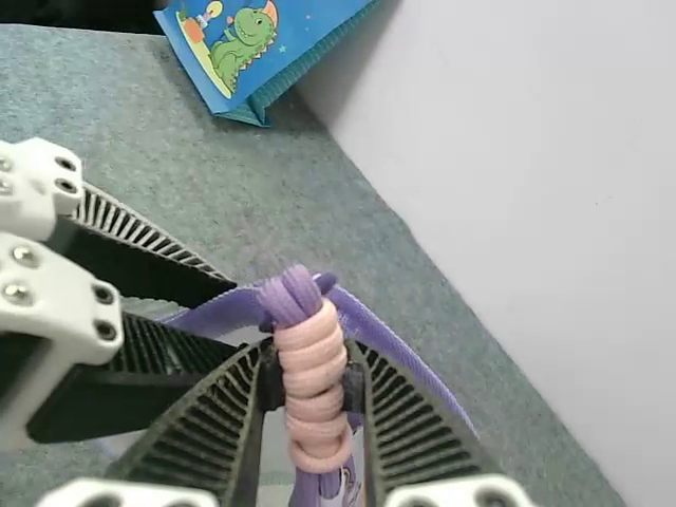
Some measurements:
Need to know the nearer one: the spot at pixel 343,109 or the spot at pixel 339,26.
Should be the spot at pixel 339,26.
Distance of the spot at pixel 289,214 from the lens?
Close to 20.6 in.
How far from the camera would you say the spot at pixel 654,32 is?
I'd estimate 15.2 in.
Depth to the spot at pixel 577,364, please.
The depth is 19.1 in.
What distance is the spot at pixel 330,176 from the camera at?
23.7 in, roughly.
